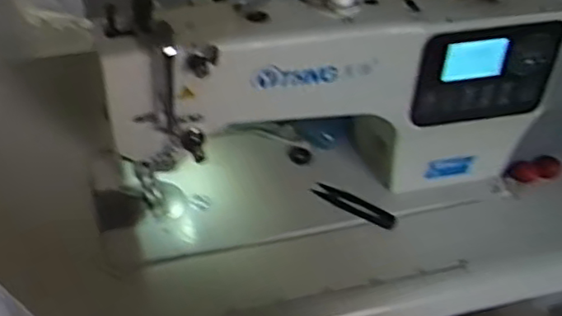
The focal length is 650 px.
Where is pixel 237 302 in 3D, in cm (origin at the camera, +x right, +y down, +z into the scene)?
(-4.5, 14.7, 65.9)

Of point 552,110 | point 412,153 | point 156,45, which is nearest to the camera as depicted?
point 156,45

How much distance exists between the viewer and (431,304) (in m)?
0.691

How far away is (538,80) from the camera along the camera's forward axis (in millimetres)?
696

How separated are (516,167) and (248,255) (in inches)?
13.82

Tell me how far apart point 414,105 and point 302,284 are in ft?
0.705

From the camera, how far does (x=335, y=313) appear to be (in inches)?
26.54

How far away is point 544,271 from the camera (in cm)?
74.3

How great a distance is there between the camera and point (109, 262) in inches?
26.17

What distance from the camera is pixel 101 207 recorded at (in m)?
0.740

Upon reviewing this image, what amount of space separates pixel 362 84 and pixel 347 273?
0.632 feet

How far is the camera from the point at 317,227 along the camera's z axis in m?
0.732

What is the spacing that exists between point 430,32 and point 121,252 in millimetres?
381

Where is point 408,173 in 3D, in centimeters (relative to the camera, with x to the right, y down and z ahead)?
(14.0, 1.8, 75.0)

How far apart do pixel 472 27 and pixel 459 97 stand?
0.072m

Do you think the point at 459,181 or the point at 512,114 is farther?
the point at 459,181

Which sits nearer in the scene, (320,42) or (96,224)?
(320,42)

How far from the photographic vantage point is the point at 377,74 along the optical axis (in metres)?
0.653

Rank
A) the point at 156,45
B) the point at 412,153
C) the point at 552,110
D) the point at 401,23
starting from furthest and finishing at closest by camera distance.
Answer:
the point at 552,110 → the point at 412,153 → the point at 401,23 → the point at 156,45

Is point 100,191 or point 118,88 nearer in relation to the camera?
point 118,88

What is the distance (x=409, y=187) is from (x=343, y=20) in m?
0.226

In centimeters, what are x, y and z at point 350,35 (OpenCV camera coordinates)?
(6.4, -11.5, 62.6)

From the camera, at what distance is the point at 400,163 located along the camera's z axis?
74.0 cm
